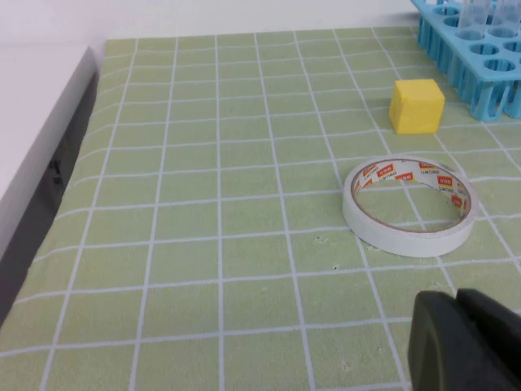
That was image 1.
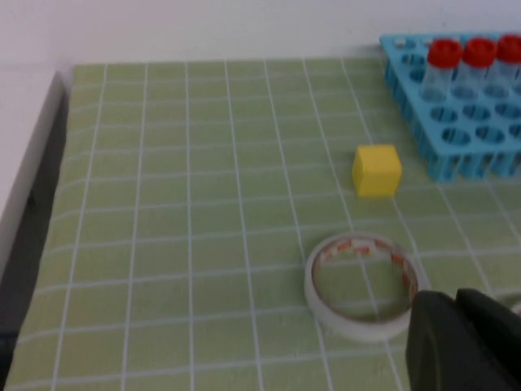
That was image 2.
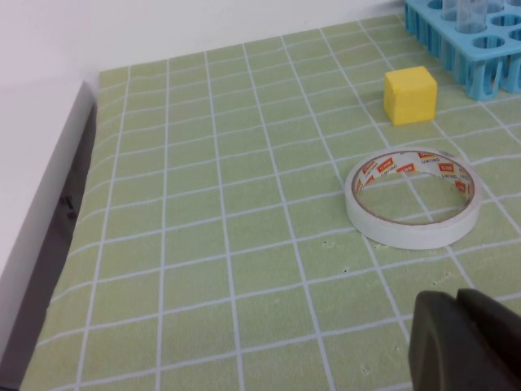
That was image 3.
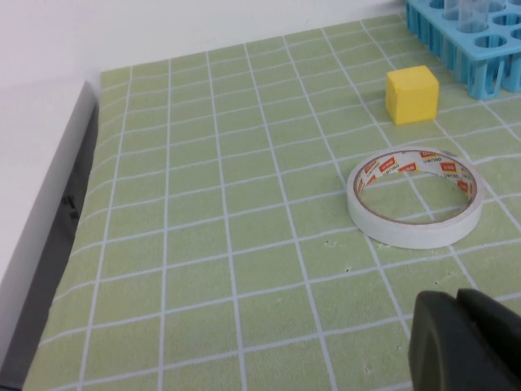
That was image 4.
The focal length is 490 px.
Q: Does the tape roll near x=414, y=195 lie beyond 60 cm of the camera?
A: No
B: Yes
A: A
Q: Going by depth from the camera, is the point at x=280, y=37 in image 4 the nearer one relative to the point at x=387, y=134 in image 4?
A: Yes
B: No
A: B
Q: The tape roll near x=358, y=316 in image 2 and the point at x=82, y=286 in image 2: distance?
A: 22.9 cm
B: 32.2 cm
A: A
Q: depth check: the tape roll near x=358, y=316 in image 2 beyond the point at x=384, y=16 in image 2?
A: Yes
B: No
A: B
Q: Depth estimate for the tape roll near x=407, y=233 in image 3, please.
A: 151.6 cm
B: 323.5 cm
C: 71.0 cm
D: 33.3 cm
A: D
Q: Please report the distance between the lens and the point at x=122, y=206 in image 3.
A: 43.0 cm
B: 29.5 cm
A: A
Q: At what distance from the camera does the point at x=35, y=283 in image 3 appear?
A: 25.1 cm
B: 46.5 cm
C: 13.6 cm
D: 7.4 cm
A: B
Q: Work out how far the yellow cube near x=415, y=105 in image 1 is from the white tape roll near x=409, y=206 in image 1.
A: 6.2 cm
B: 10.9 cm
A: B
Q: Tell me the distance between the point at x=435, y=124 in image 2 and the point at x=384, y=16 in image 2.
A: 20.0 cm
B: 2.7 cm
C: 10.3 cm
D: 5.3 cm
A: A
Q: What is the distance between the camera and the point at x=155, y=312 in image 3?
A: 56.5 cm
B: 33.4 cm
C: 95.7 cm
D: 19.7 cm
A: B
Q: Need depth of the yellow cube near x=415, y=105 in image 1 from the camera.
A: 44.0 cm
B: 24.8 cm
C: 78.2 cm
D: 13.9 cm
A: A
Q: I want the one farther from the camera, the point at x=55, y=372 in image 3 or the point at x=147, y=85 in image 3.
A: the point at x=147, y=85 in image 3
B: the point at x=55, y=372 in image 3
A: A
